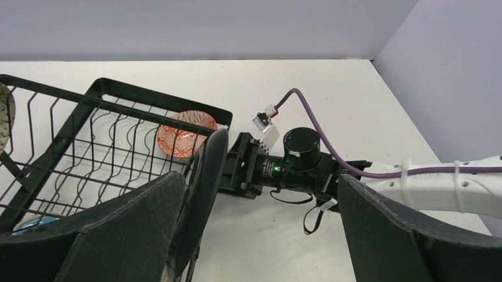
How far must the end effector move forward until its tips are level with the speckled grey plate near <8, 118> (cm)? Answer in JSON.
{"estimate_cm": 13.4}

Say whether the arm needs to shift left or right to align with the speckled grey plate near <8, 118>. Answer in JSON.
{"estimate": "left"}

